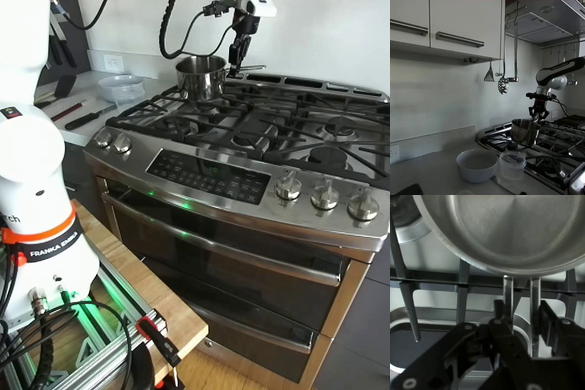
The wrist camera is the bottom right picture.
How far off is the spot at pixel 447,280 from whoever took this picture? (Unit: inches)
I'd estimate 10.7 inches.
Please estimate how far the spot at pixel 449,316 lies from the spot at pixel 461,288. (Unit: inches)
About 3.4 inches.
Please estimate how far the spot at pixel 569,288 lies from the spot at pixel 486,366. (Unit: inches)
About 6.7 inches apart.
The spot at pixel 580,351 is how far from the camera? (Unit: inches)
Roughly 3.7 inches from the viewpoint.
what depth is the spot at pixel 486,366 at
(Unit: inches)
It's about 12.3 inches away.
